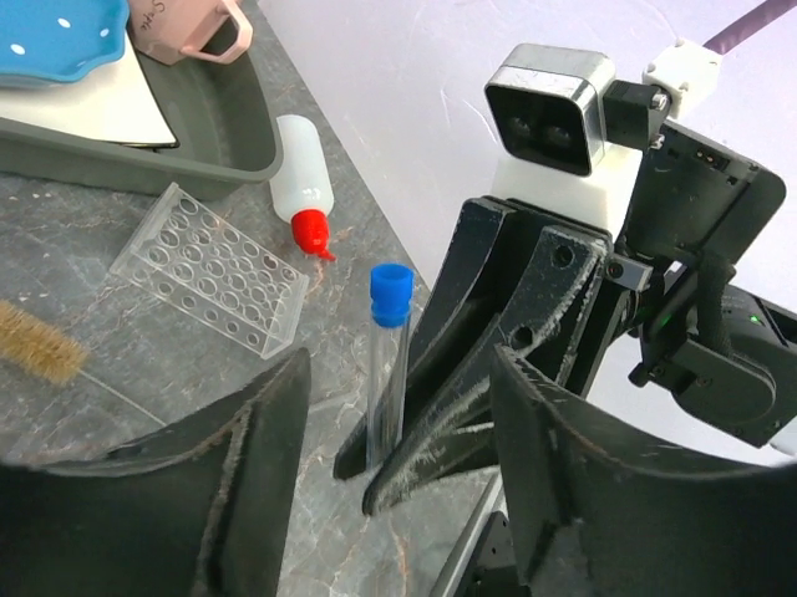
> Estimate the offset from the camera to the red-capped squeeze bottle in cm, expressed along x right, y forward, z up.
(-9.7, 46.3, 9.9)
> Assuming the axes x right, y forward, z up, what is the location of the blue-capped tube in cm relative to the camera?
(-0.4, 13.9, 0.6)
